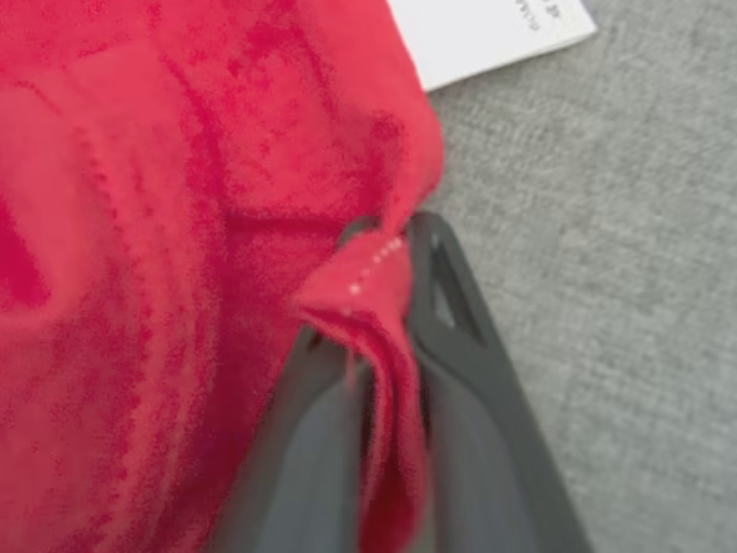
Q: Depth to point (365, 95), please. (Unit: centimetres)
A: Approx. 9.5 cm
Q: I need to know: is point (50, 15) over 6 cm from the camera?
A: Yes
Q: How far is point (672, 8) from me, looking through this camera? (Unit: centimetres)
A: Approx. 11.2 cm
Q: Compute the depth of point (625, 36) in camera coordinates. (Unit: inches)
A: Approx. 4.3 in
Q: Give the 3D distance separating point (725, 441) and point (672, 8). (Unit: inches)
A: Approx. 2.6 in
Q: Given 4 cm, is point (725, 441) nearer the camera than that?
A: No
